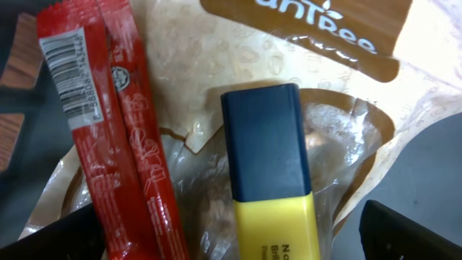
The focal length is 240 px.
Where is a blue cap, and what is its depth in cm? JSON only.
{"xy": [262, 111], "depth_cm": 6.6}
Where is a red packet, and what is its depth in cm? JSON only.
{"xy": [128, 65], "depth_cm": 7.2}
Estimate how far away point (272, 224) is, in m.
0.07
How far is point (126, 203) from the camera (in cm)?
7.3
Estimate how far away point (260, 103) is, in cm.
6.6
